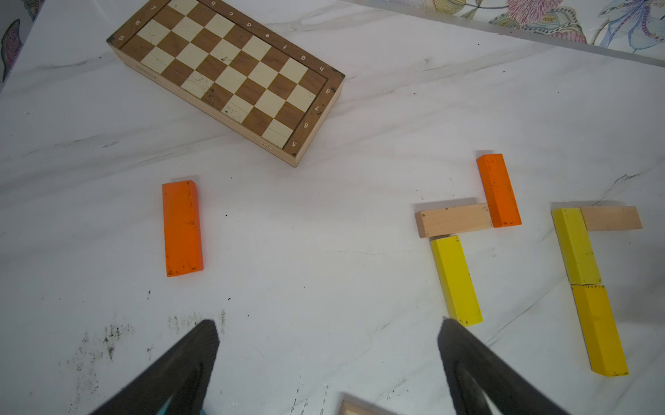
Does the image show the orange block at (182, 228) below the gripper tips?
No.
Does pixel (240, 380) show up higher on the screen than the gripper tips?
No.
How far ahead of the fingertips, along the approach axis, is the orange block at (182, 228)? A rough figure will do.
5 in.
